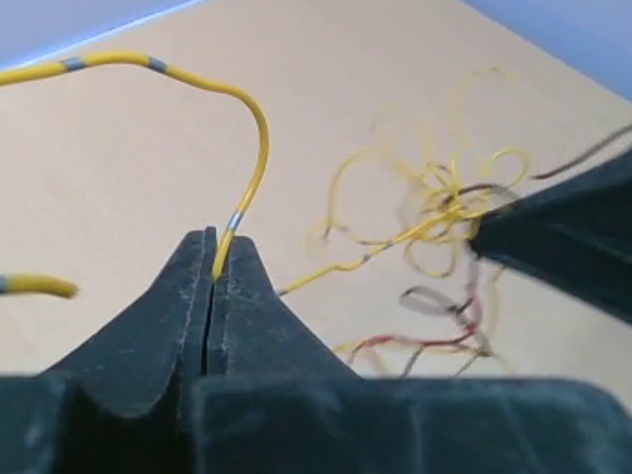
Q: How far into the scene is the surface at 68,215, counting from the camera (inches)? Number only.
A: 20.3
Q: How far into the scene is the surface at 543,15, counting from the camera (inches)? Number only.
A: 30.6
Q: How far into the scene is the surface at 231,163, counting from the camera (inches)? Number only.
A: 22.9
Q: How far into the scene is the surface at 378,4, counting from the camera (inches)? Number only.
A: 30.7
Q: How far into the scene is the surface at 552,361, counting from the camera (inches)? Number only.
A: 20.2
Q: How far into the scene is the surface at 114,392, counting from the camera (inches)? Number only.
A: 2.8
